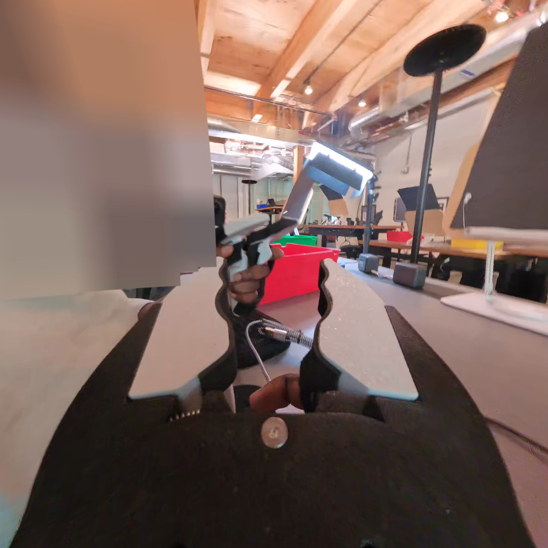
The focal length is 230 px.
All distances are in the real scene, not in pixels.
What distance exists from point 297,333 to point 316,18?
12.949 feet

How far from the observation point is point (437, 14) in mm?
2646

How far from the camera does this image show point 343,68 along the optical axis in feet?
12.713

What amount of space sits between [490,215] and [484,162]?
0.127m

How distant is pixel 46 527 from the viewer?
4.0 cm

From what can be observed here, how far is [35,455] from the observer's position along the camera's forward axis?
0.125 m

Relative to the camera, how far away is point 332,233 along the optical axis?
3004 mm

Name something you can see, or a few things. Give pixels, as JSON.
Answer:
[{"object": "braided USB-C cable", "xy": [284, 333]}]

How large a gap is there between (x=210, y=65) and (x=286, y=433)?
529.4 cm

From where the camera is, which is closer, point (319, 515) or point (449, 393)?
point (319, 515)

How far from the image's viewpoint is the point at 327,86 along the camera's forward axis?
440.7cm

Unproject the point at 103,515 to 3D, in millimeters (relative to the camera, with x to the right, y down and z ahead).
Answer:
(-29, 41, 39)

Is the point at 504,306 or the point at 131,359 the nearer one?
the point at 131,359

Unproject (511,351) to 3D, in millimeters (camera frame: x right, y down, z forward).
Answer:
(333, 109, 323)

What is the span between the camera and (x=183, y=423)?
51 millimetres

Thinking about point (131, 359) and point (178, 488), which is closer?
point (178, 488)

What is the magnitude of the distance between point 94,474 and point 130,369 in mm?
24

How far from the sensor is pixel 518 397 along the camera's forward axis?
23.6 cm
